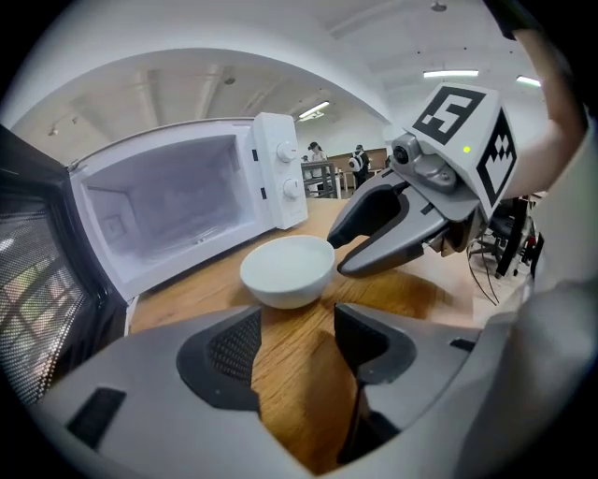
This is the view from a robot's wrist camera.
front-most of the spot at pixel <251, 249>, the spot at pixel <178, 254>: The spot at pixel <178, 254>.
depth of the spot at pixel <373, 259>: 104 millimeters.
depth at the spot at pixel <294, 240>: 178 millimeters.
